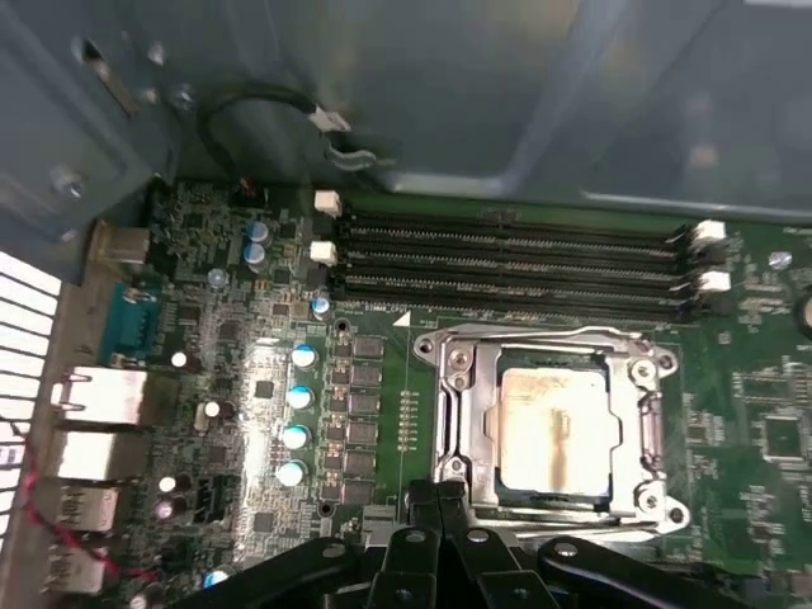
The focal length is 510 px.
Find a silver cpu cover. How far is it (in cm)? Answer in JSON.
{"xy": [551, 418], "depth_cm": 18.0}
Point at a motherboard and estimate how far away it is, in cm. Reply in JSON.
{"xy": [357, 345], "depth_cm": 18.5}
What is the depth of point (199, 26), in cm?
12.9
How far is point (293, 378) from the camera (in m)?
0.186
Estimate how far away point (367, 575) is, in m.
0.107
